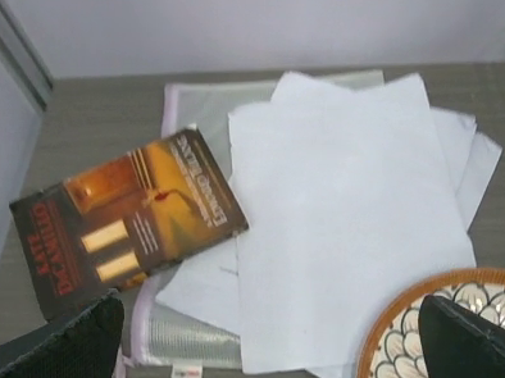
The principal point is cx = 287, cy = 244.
Q: In the camera's frame, with x right, y down, z forward, what is the (x, y, z) position of the book in inches?
A: (-5.6, -1.1, 18.4)
